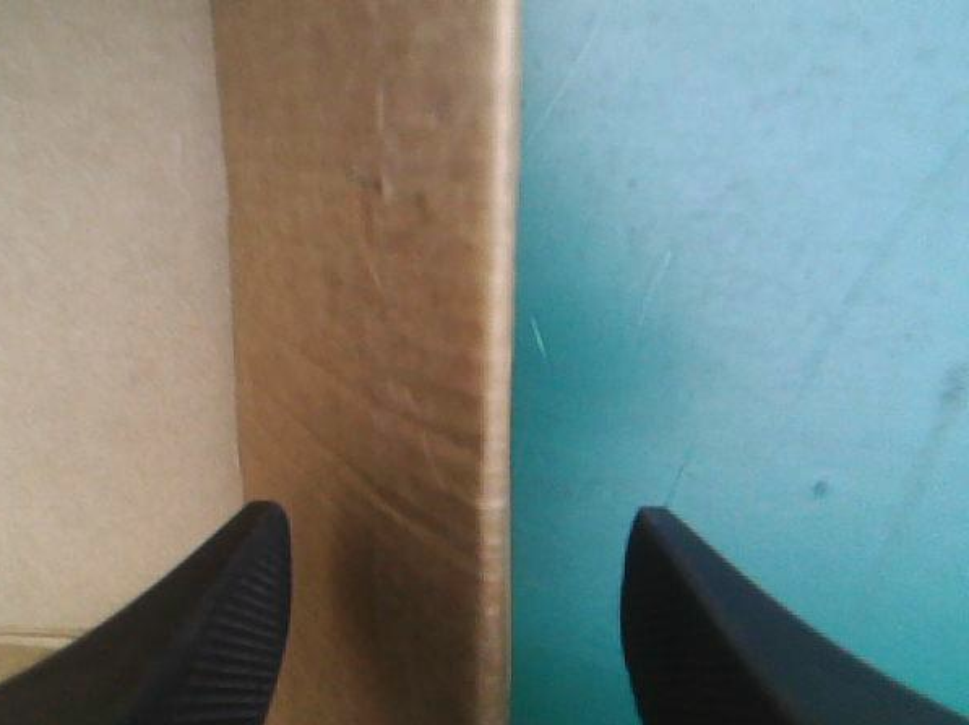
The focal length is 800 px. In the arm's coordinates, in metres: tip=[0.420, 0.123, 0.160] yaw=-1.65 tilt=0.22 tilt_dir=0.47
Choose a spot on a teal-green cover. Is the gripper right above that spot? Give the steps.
Teal-green cover: pixel (744, 307)
Spot straight below the gripper: (487, 432)
Error right in the image ≈ 0.058 m
Error up in the image ≈ 0.031 m
Image right, in the arm's axes = (cos(yaw), sin(yaw)) = (cos(-1.65), sin(-1.65)) = (-0.079, -0.997)
Image up, in the arm's axes = (-sin(yaw), cos(yaw)) = (0.997, -0.079)
Move = error right · image right + error up · image up = 0.058 · (-0.079, -0.997) + 0.031 · (0.997, -0.079) = (0.026, -0.060) m
New position = tip + move = (0.420, 0.123) + (0.026, -0.060) = (0.446, 0.063) m
Length of the move = √(0.026² + (-0.060)²) = 0.065 m
Lined up (within 0.02 m)? 0.065 ≥ 0.02, so no
